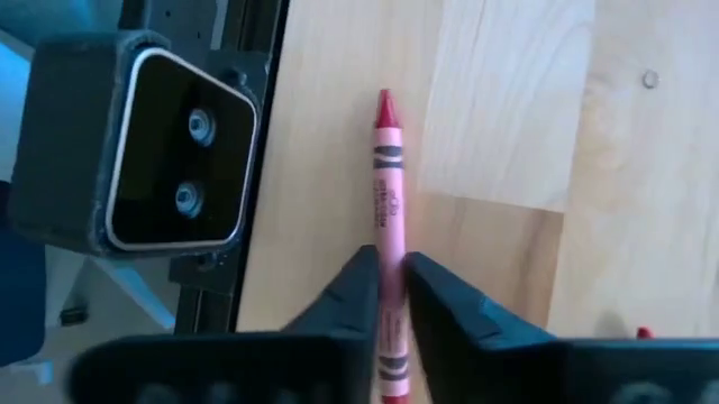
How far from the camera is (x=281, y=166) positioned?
4.14 inches

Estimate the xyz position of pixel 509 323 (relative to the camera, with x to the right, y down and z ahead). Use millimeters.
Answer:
(26, 22, 65)

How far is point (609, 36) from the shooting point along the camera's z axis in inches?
3.56

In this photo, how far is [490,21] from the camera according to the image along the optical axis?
96mm

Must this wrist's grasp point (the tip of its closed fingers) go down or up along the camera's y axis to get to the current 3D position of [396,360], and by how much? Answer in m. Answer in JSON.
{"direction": "down", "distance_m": 0.022}

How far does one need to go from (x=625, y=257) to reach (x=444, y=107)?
5.8cm

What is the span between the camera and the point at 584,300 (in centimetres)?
8.8

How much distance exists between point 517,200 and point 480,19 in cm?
4.9

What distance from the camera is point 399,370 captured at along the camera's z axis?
93 millimetres

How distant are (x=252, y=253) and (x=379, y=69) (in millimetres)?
64

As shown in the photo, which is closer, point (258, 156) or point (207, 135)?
point (207, 135)

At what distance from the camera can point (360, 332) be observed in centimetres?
6.1

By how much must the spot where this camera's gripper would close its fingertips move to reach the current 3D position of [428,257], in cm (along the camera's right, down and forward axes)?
(0.6, -0.4, -1.1)

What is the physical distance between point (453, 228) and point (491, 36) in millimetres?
52

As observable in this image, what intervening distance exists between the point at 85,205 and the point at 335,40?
7.3 cm

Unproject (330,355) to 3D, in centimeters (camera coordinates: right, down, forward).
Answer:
(-0.3, 1.5, 3.6)

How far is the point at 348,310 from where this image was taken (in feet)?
0.223

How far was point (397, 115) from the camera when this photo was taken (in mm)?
99

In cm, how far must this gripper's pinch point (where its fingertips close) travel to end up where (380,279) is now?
1.7

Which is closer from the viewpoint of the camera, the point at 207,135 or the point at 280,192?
the point at 207,135

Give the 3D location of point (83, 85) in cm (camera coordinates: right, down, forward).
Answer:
(-4.9, -2.0, 6.3)

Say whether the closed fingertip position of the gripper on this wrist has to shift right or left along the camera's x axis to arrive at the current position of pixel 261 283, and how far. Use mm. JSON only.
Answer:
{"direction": "left", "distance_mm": 41}

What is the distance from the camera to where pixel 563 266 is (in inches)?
3.53
